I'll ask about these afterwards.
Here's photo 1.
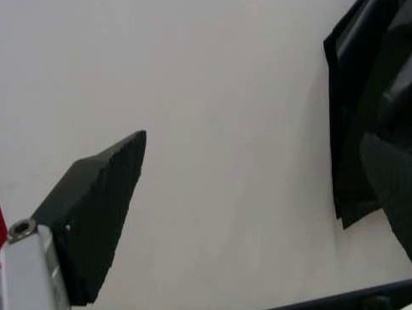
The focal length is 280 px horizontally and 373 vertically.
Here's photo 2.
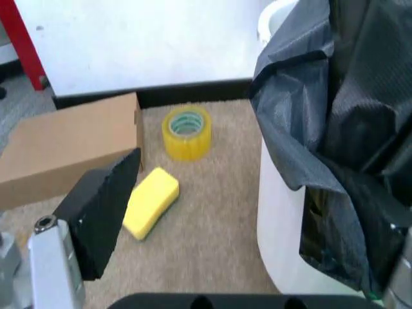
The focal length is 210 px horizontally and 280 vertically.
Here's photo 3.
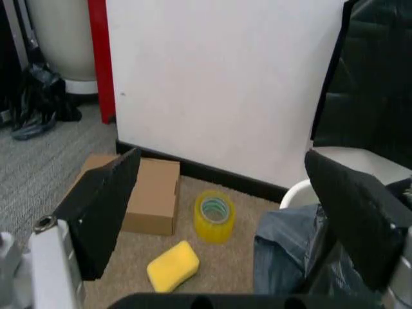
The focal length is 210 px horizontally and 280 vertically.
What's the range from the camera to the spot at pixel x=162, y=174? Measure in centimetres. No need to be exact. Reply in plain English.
Roughly 65 centimetres.
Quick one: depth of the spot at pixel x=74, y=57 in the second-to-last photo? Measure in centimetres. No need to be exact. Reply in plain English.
Looks like 55 centimetres.
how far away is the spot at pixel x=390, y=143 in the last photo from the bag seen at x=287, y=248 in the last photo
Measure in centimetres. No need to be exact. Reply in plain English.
Roughly 50 centimetres.
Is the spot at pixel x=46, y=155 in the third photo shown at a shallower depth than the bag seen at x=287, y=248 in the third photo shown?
No.
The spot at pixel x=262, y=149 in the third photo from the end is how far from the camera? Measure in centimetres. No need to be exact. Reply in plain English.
I'd estimate 50 centimetres.
